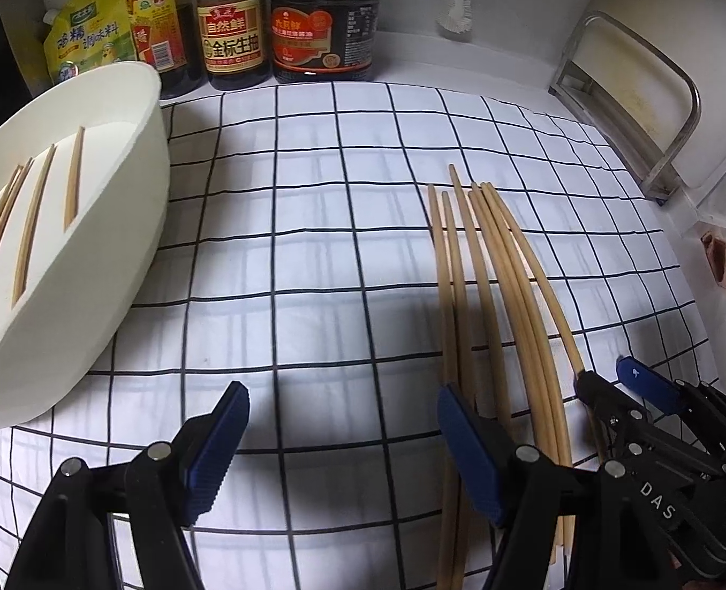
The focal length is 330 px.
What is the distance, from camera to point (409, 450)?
13.7 cm

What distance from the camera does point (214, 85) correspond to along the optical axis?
257mm

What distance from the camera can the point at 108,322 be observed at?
0.121 m

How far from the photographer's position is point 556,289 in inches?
7.42

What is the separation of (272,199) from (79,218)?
0.124 m

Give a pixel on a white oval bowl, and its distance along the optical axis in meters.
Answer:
(77,297), 0.092 meters

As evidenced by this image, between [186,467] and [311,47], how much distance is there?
29.7 centimetres

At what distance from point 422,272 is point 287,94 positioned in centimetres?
18.4

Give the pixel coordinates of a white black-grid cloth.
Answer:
[324,243]

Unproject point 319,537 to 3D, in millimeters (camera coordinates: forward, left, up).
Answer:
(113, 17, -106)

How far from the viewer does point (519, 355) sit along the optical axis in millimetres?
163

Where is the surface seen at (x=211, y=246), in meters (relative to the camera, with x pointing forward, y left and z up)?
(0.174, 0.087, 0.029)

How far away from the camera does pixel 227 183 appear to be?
0.197 m

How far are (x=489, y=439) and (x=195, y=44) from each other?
1.237 ft

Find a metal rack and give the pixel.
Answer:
(629, 99)

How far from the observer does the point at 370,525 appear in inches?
4.66

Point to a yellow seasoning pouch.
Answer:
(88, 29)

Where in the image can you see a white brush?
(458, 8)

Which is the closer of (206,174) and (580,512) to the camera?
(580,512)

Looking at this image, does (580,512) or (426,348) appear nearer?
(580,512)

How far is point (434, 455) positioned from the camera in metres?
0.137

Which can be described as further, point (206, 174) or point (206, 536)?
point (206, 174)
